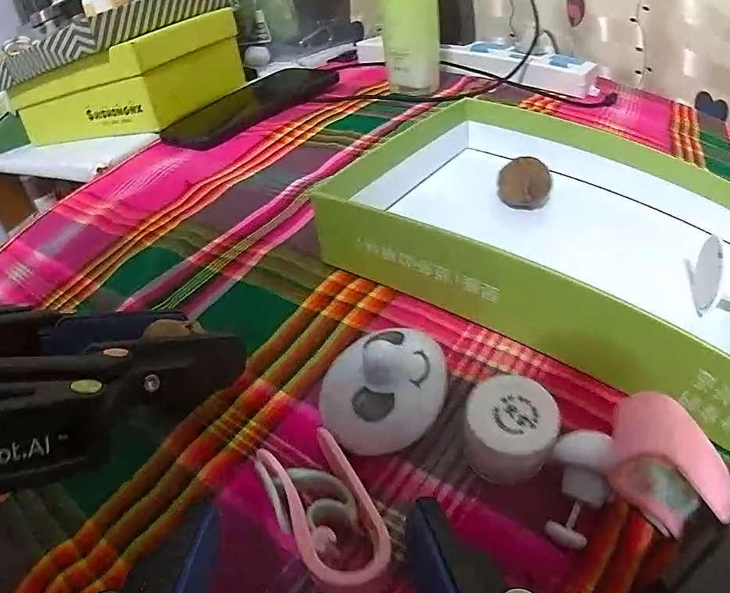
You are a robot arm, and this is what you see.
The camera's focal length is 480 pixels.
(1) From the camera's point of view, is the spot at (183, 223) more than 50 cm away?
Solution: Nope
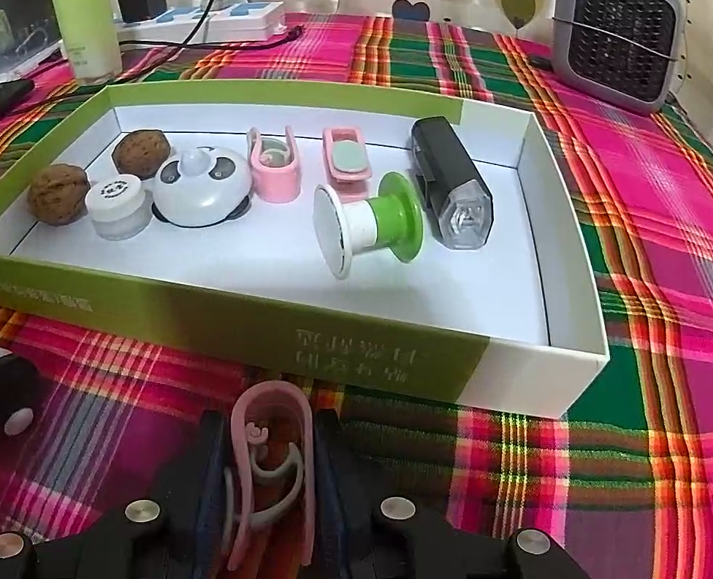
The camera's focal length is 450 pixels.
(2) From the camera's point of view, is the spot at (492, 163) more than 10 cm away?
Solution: Yep
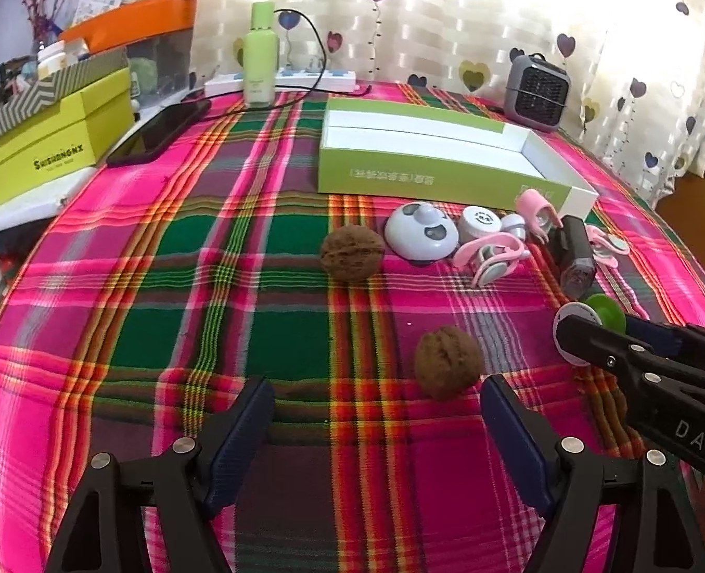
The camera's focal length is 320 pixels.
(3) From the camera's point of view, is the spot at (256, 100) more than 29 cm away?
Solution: Yep
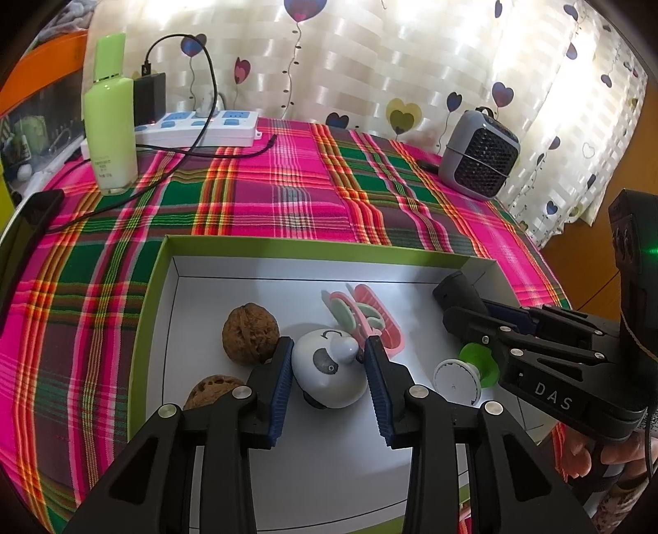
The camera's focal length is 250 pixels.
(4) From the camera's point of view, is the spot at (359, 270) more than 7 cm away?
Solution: Yep
